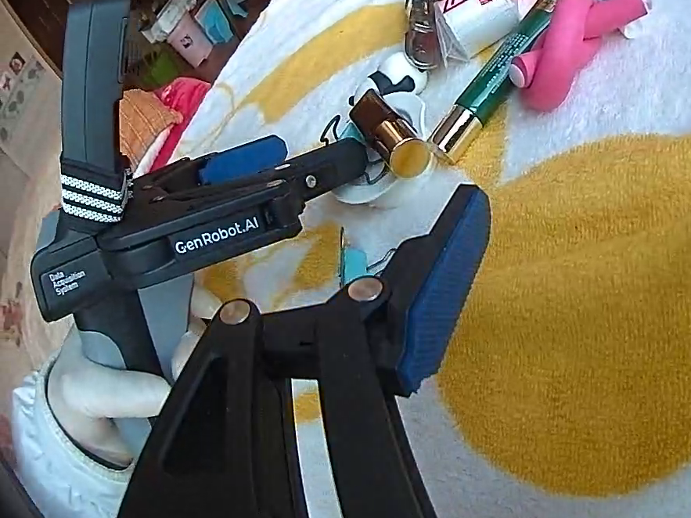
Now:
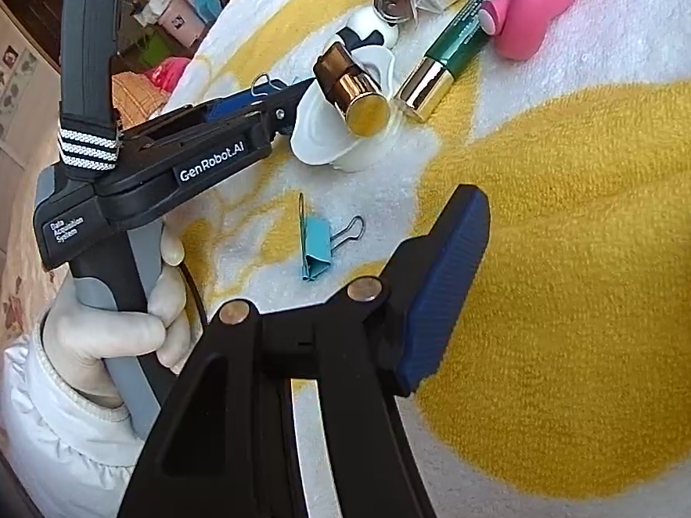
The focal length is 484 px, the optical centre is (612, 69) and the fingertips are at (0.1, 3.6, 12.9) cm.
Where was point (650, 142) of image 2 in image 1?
[665, 187]
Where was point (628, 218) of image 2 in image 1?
[647, 253]
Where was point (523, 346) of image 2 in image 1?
[552, 364]
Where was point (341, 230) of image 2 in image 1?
[378, 261]
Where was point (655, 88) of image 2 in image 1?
[669, 139]
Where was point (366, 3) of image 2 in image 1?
[394, 46]
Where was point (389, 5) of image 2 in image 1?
[418, 52]
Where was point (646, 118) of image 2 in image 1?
[662, 166]
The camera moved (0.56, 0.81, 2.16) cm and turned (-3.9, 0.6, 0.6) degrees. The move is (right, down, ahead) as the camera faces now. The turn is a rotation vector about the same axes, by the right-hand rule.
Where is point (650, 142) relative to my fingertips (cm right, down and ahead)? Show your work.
Same point in image 1: (665, 187)
Lens distortion: too large to triangulate
Depth by eye ≈ 15.1 cm
Right of the camera = (x - centre x) × depth / focal length = (650 - 612) × 15.1 / 484 = 1.2 cm
Down from the camera = (y - centre y) × depth / focal length = (142 - 69) × 15.1 / 484 = 2.3 cm
Offset = (right, down, depth) - fingertips = (1.2, 2.3, 15.1) - (0.1, 3.6, 12.9) = (1.1, -1.3, 2.2) cm
Would the fingertips close on that exact spot? no
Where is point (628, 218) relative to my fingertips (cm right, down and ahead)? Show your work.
Same point in image 1: (647, 253)
Lens distortion: too large to triangulate
Depth by eye ≈ 13.5 cm
Right of the camera ≈ 0.5 cm
Down from the camera ≈ 4.3 cm
Offset = (right, down, depth) - fingertips = (0.5, 4.3, 13.5) - (0.1, 3.6, 12.9) = (0.4, 0.7, 0.6) cm
Would the fingertips close on that exact spot? yes
